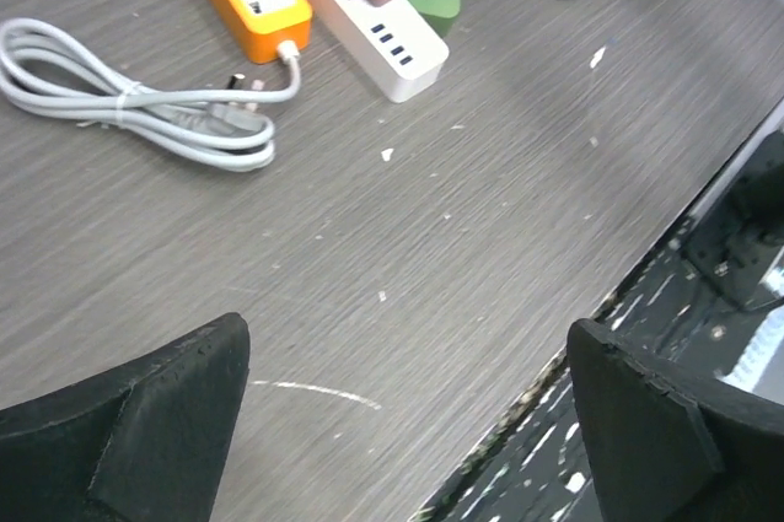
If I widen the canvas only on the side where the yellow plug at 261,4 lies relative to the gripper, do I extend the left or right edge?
left
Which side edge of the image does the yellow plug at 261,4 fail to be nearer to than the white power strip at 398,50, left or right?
right
